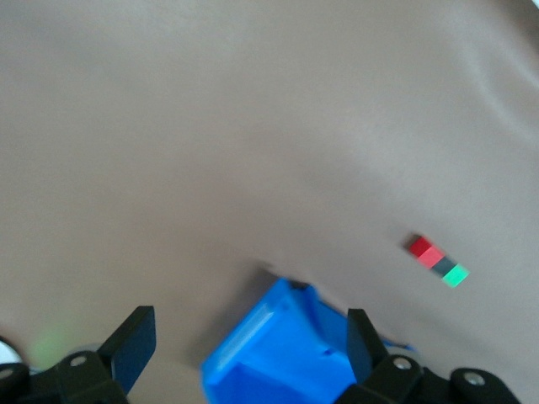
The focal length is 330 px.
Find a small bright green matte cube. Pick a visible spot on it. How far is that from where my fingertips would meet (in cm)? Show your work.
Where the fingertips would meet: at (251, 328), depth ≈ 16.4 cm
Small bright green matte cube: at (459, 273), depth ≈ 56.3 cm
Forward = object depth - fingertip depth = 56.3 - 16.4 = 39.9 cm
Right of the fingertips ≈ 33.6 cm
Down from the fingertips ≈ 5.5 cm
Total distance = sqrt(forward^2 + right^2 + down^2) = sqrt(39.9^2 + 33.6^2 + 5.5^2) = 52.5 cm
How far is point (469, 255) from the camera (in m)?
0.555
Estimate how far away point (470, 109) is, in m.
0.475
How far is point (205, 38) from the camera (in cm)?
42.7
